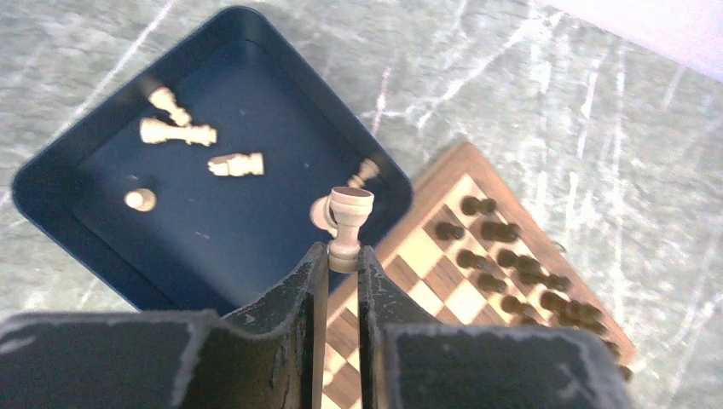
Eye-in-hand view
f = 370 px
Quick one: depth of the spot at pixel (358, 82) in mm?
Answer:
314 mm
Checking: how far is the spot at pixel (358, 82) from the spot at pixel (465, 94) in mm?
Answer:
103 mm
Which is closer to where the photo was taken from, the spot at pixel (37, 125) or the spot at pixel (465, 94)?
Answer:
the spot at pixel (37, 125)
